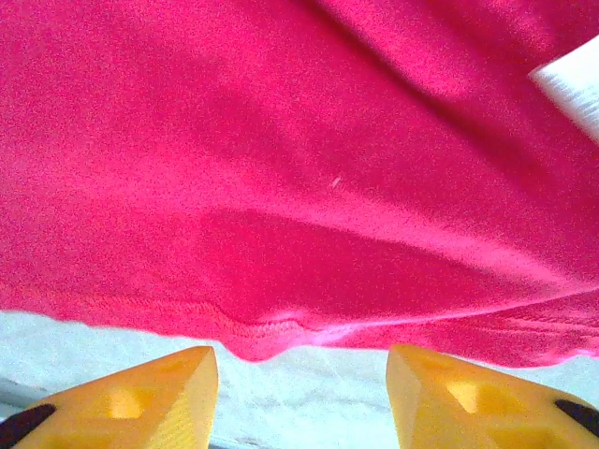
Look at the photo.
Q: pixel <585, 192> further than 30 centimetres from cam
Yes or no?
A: No
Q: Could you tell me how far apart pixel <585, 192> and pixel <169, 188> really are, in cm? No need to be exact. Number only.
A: 14
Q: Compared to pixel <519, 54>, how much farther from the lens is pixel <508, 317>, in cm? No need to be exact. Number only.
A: 3
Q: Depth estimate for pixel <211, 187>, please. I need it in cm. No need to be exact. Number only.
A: 14
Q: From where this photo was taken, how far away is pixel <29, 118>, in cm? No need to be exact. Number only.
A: 14
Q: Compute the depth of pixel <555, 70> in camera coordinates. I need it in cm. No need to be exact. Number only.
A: 10
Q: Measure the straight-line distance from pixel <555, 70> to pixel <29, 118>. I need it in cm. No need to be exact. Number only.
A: 18
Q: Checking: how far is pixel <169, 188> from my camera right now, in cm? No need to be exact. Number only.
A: 14
